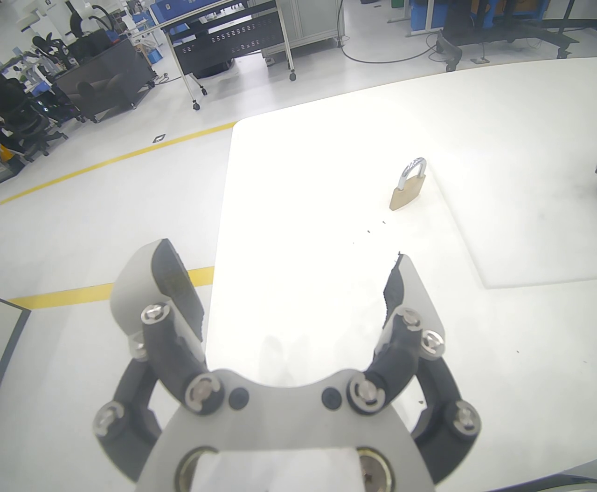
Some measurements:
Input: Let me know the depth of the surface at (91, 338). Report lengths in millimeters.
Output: Somewhere near 1168 mm.
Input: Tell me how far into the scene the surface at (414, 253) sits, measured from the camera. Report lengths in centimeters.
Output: 24.9 cm or so.
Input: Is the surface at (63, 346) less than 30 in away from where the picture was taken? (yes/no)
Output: No
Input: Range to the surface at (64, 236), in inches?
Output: About 69.8 in.
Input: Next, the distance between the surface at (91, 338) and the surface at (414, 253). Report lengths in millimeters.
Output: About 1623 mm apart.
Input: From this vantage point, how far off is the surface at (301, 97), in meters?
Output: Somewhere near 2.075 m.
